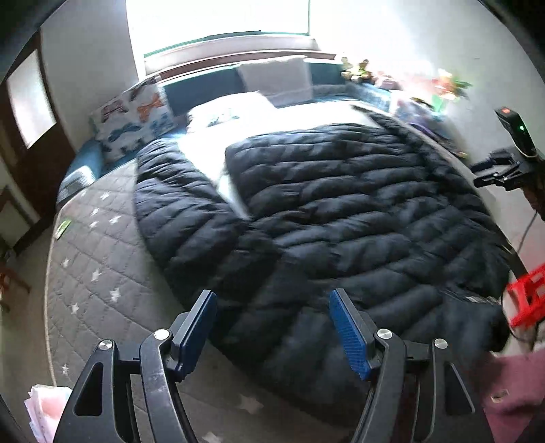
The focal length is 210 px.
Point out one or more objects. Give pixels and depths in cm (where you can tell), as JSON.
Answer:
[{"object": "patterned pillow", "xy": [133, 119], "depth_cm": 113.0}, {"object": "large black quilted puffer coat", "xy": [341, 211], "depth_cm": 32.0}, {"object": "white folded cloth", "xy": [232, 109], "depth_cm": 120.5}, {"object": "grey star-quilted mattress cover", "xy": [92, 259]}]

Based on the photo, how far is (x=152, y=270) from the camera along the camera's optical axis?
303 mm

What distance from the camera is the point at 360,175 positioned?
382 mm

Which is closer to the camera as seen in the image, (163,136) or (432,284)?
(432,284)

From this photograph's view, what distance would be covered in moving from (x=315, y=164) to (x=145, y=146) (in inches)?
57.97

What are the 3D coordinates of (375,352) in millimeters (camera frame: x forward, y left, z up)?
(64, -39, -46)

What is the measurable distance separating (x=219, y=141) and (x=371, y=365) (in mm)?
593

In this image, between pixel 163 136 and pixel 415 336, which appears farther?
pixel 163 136

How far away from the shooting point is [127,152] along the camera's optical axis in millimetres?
1206

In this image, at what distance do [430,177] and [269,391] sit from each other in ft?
1.789

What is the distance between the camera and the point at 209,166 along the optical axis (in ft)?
1.517

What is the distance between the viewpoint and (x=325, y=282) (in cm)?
24.8

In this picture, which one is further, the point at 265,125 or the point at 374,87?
the point at 374,87

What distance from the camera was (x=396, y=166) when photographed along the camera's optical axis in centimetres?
40.4

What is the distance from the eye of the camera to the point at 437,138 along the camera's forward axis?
4.035 feet

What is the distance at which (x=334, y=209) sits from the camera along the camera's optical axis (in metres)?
0.321

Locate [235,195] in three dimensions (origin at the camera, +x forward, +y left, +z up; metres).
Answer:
(0.374, 0.071, 0.071)

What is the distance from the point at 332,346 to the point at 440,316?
0.573 ft
